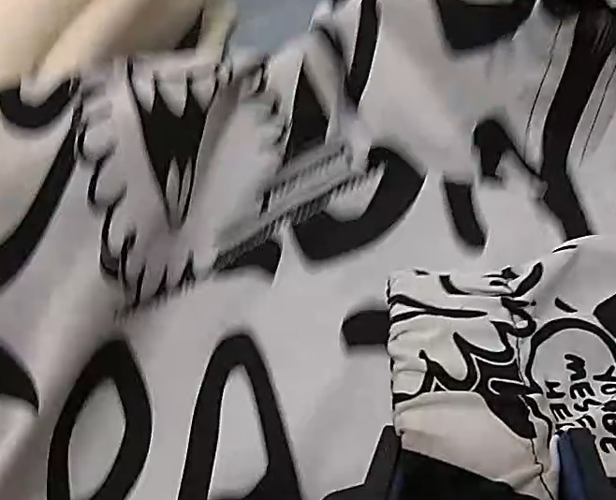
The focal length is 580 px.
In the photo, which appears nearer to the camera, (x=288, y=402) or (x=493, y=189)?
(x=288, y=402)

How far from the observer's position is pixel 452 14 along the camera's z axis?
0.20 metres

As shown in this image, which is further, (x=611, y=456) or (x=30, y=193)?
(x=30, y=193)

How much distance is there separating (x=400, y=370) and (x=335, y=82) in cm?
13.0

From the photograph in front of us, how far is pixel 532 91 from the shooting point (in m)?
0.20

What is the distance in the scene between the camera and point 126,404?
166 millimetres

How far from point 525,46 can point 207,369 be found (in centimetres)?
15.7

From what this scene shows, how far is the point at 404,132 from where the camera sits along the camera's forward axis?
8.14 inches

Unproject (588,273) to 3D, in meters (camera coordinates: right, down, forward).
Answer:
(0.080, 0.006, 0.152)

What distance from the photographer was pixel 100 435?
0.16m

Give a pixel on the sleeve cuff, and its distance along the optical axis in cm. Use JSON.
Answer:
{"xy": [472, 378], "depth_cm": 11.7}

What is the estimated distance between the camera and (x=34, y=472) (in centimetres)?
14.8

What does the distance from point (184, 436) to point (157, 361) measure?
0.03 metres

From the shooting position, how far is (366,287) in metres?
0.18

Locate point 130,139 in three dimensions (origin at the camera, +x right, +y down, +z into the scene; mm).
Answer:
(-58, -34, 175)

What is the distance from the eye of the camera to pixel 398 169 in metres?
0.20

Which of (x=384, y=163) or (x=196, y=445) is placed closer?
(x=196, y=445)

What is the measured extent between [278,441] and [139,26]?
171 mm
